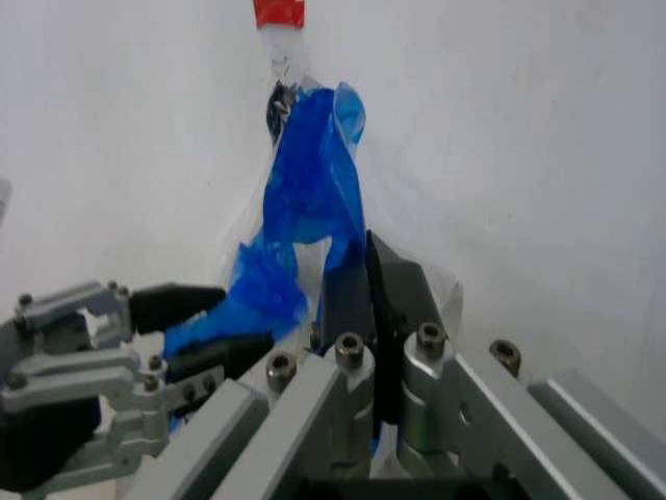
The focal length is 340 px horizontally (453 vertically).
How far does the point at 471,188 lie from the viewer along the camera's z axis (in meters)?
0.39

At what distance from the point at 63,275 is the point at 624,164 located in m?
0.77

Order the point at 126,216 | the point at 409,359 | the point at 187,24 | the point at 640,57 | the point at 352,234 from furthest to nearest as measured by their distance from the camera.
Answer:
the point at 126,216 > the point at 187,24 > the point at 640,57 > the point at 352,234 > the point at 409,359

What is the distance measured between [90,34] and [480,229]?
0.53 metres

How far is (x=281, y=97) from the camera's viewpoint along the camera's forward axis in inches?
15.19

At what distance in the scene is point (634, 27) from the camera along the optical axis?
1.063 ft

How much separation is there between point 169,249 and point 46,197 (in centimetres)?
21.1

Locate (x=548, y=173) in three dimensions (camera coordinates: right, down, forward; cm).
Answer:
(23.7, -6.5, 36.7)

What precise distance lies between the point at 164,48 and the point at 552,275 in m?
0.51

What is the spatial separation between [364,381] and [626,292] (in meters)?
0.44

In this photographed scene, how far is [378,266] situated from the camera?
0.12 meters

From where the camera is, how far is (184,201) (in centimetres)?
46.4

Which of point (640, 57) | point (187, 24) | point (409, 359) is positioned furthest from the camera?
point (187, 24)

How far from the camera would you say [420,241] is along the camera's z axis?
41.0cm

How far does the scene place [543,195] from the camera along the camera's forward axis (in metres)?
0.37

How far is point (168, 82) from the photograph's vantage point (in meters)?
0.43

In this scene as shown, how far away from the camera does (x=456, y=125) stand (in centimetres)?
37.4

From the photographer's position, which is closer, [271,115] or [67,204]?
[271,115]

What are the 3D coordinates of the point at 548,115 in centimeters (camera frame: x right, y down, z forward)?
(23.0, -10.8, 35.4)

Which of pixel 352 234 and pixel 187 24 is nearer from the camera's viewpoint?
pixel 352 234

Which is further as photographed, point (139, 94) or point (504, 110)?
point (139, 94)

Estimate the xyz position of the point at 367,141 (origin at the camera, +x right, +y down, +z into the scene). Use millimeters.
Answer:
(43, -97, 396)

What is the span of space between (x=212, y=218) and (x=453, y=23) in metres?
0.34
